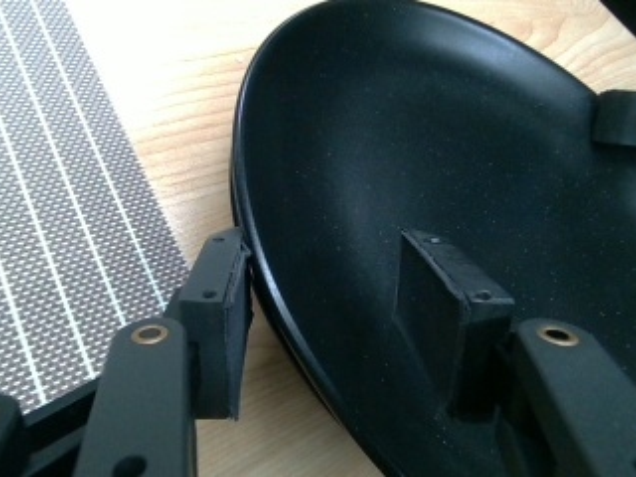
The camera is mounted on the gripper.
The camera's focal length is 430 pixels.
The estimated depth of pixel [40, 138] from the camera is 5.5 in.
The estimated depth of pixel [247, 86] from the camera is 4.7 in.
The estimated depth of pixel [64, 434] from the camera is 2.4 in.
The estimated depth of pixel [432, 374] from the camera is 3.3 in.
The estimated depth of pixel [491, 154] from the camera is 8.0 in.
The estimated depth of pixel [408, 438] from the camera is 3.8 in.
